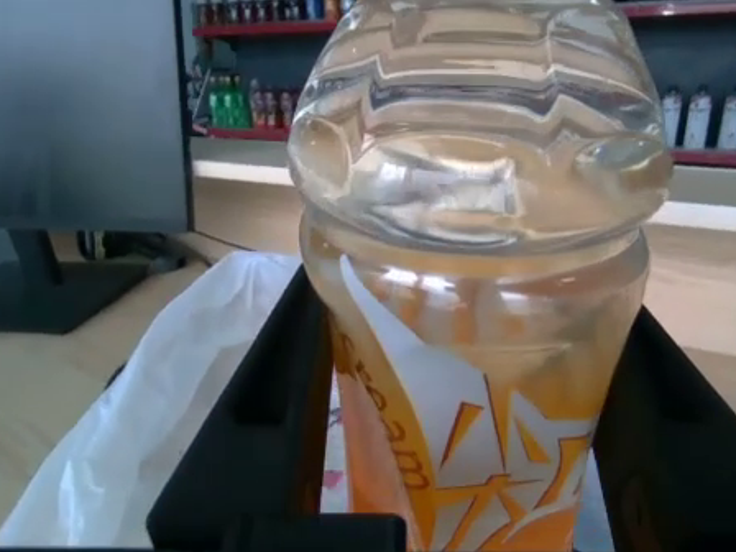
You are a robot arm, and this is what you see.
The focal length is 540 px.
The spot at pixel <32, 342>: more than 300 millimeters from the lens or not? Answer yes or no. -> Yes
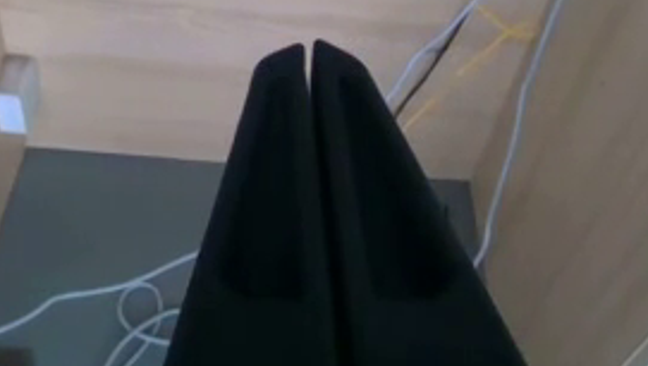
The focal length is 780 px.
The spot at pixel <515, 144>: more than 2000 millimeters from the lens or not? Answer yes or no. -> No
